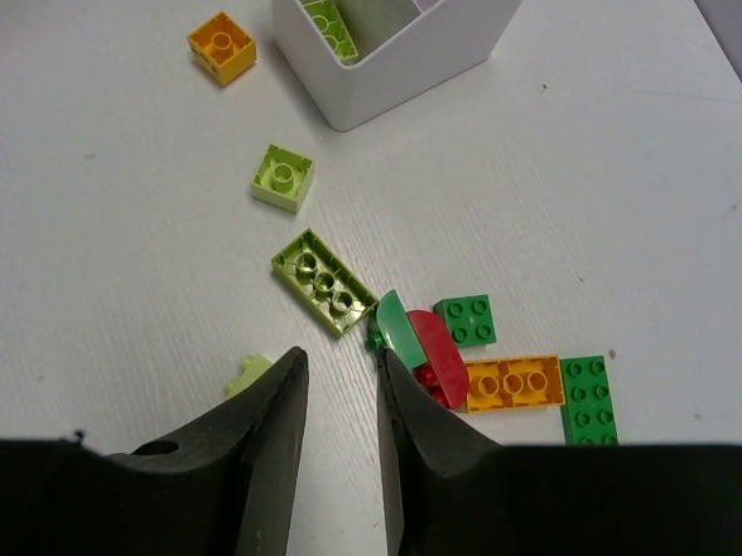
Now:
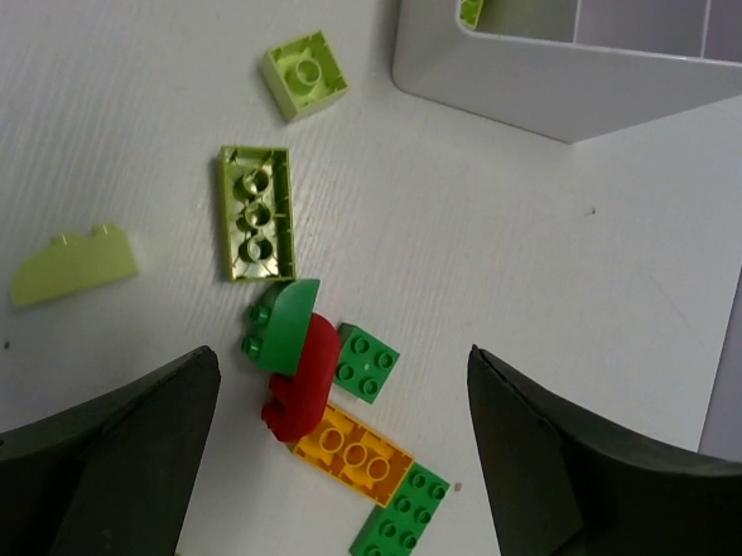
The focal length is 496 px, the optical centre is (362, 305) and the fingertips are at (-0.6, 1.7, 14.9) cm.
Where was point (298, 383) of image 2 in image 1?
[434, 364]
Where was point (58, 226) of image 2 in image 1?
[220, 381]
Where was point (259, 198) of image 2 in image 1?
[317, 272]
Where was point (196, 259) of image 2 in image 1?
[310, 340]
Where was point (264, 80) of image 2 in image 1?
[261, 200]
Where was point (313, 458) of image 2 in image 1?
[486, 406]
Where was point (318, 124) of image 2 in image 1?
[313, 197]
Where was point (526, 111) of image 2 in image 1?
[436, 69]
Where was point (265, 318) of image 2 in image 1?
[380, 340]
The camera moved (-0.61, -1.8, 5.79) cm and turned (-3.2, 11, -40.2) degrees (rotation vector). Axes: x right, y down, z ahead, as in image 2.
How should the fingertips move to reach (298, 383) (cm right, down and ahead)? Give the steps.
In image 1: (434, 364)
Lens distortion: small
Corrected for the turn = (434, 364) rotated by (3.2, -11, 40.2) degrees = (300, 338)
Shift in y = 338 - 383 = -45 px
Pixels from centre = 338 - 305 = 33 px
Depth = (focal length * move down - pixels from centre * move ahead) / shift = (496 * (-1.8) - 33 * 5.79) / (-45) = (-892.8 - 191.07) / (-45) = -1083.87 / (-45) = 24.1 cm
Right of the camera = (x - centre x) * depth / focal length = (298 - 362) * 24.1 / 496 = -3.1 cm
Down from the camera = (y - centre y) * depth / focal length = (383 - 305) * 24.1 / 496 = 3.8 cm
From the fingertips = (right, down, depth) - fingertips = (-3.1, 3.8, 24.1) - (-0.6, 1.7, 14.9) = (-2.5, 2.1, 9.2) cm
Would the fingertips close on that exact spot? no
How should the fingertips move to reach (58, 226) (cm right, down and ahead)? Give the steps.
In image 1: (220, 381)
Lens distortion: small
Corrected for the turn = (220, 381) rotated by (3.2, -11, 40.2) degrees = (110, 208)
Shift in x = 110 - 58 = 52 px
Pixels from centre = 110 - 362 = -252 px
Depth = (focal length * move right - pixels from centre * move ahead) / shift = (496 * (-0.61) - (-252) * 5.79) / 52 = (-302.56 - (-1459.08)) / 52 = 1156.52 / 52 = 22.2 cm
Right of the camera = (x - centre x) * depth / focal length = (58 - 362) * 22.2 / 496 = -13.6 cm
Down from the camera = (y - centre y) * depth / focal length = (226 - 305) * 22.2 / 496 = -3.5 cm
From the fingertips = (right, down, depth) - fingertips = (-13.6, -3.5, 22.2) - (-0.6, 1.7, 14.9) = (-13.0, -5.2, 7.3) cm
Would the fingertips close on that exact spot? no
